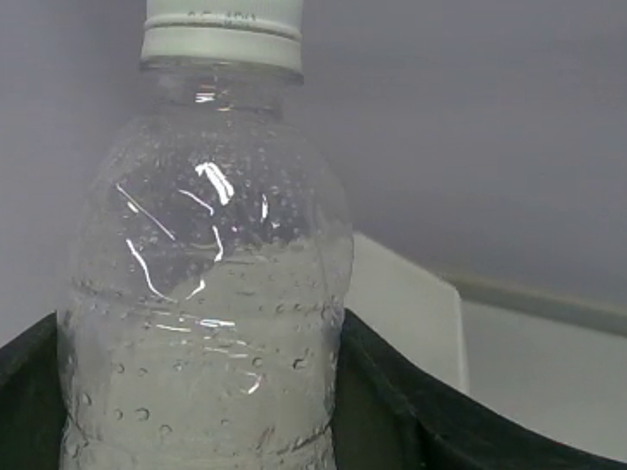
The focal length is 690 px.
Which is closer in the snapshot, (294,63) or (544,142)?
(294,63)

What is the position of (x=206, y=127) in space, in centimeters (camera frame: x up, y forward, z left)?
(1.9, 11.8, 1.9)

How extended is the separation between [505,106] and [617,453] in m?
0.30

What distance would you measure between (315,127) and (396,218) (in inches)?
5.51

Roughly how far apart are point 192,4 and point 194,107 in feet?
0.06

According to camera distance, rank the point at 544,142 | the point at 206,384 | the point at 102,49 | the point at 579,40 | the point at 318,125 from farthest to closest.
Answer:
the point at 318,125
the point at 102,49
the point at 544,142
the point at 579,40
the point at 206,384

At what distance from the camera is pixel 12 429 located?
0.10 m

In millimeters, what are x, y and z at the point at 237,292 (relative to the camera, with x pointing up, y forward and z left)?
(-10, 112, 13)

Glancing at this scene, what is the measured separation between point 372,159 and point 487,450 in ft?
2.26

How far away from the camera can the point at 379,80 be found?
0.68m

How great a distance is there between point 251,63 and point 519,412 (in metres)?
0.58

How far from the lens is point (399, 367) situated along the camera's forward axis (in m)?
0.11

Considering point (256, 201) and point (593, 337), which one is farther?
point (593, 337)

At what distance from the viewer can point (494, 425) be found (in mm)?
87

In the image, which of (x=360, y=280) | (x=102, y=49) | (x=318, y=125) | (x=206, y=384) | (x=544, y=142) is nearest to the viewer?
(x=206, y=384)

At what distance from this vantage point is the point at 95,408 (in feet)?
0.37

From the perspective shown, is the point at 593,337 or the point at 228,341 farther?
the point at 593,337

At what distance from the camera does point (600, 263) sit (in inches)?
26.88

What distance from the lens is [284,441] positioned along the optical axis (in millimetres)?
117

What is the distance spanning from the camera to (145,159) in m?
0.12

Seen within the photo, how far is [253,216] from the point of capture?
0.11 meters

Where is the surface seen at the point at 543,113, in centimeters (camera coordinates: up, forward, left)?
(10.4, 61.0, -19.3)

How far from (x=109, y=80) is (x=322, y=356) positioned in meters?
0.65
